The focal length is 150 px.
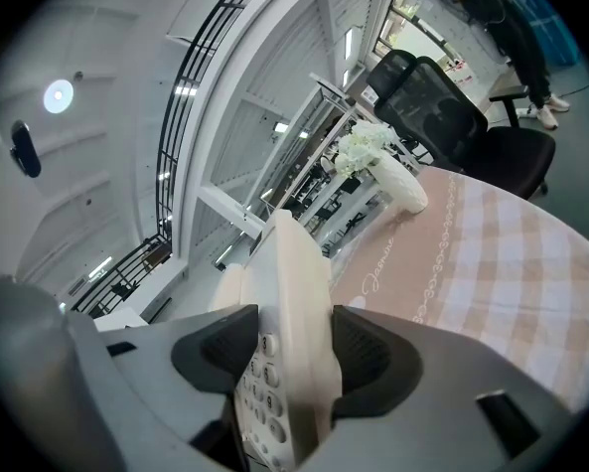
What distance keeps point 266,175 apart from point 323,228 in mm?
1283

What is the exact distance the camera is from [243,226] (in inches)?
87.38

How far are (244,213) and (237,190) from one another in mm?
1989

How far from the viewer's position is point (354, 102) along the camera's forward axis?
110.0cm

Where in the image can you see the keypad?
[262,378]

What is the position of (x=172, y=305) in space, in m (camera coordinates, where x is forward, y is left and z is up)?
(3.484, 3.616, -2.074)

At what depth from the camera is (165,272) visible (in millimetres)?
3119

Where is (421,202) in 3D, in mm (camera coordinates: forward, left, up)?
(296, -312, 82)

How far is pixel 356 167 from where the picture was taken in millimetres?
264

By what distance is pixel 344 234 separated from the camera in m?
2.819

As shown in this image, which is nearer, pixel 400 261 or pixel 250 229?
pixel 400 261

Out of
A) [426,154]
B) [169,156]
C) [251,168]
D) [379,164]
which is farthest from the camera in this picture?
[251,168]

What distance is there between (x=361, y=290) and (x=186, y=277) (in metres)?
5.450

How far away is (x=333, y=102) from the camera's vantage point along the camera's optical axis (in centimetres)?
152.6

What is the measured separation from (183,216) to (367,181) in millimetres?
3277

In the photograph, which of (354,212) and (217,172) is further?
(217,172)

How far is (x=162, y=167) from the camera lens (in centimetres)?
228.2

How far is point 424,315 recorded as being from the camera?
0.593 ft
